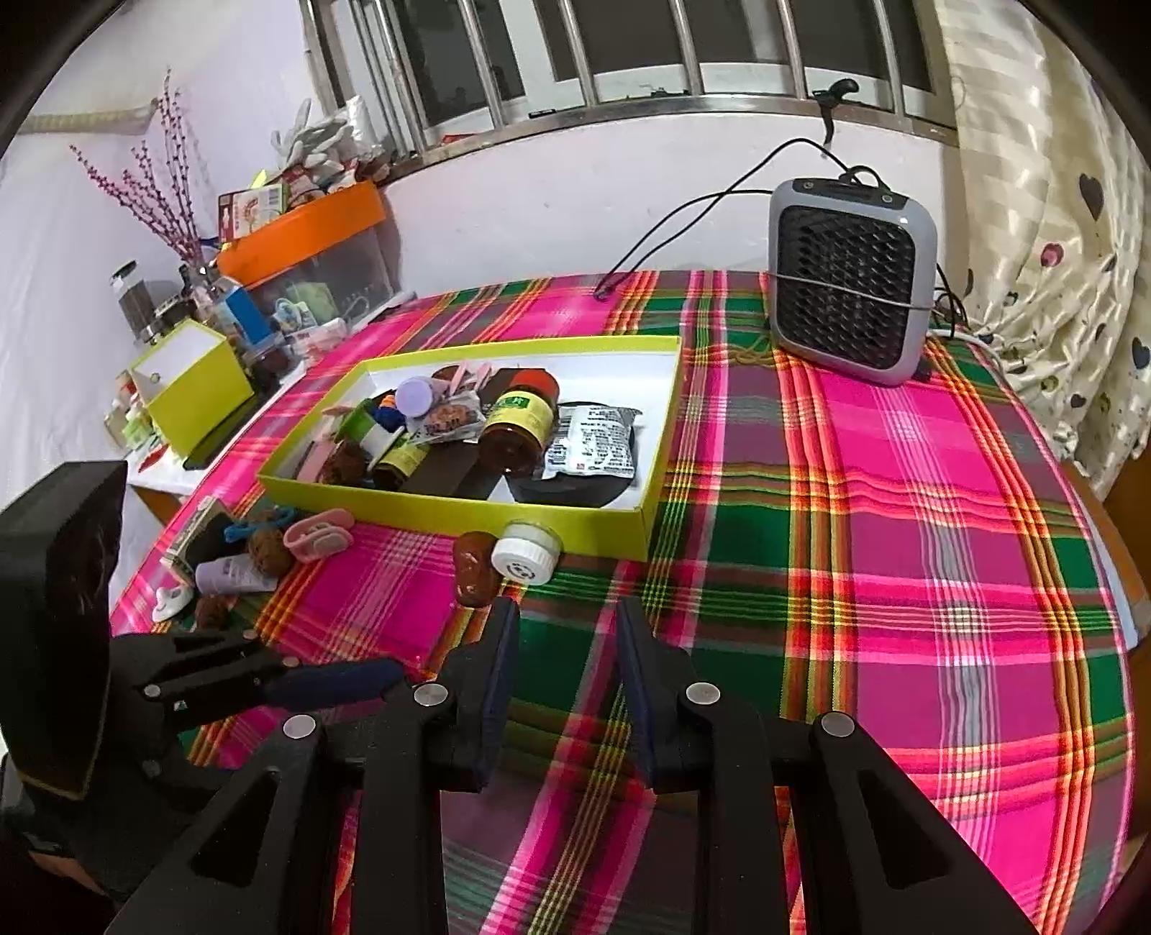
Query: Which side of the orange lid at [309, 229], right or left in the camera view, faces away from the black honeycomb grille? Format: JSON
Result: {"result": "left"}
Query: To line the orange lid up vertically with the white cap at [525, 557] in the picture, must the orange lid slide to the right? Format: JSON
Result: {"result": "yes"}
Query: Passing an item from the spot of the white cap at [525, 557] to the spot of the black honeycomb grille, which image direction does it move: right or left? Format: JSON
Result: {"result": "right"}
